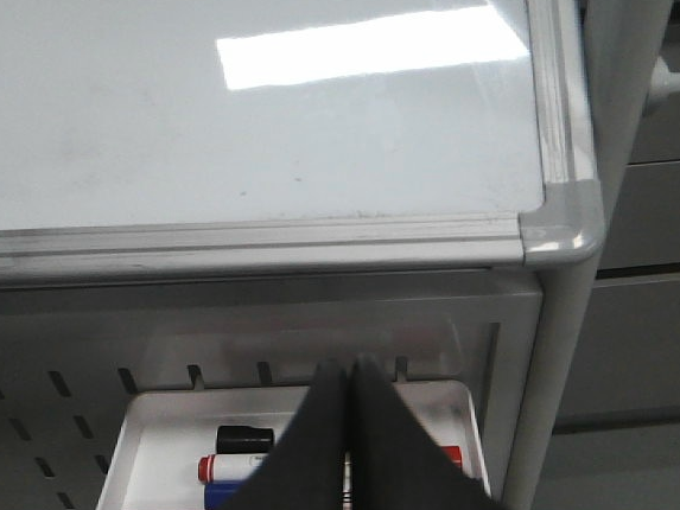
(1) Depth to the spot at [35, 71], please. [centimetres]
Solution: 23.4
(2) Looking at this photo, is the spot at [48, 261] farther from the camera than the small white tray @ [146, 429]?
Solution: No
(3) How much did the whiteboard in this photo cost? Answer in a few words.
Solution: Can't tell from the photo
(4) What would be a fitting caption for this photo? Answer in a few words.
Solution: Gripper above markers beneath a whiteboard
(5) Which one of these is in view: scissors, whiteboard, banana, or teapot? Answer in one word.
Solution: Whiteboard
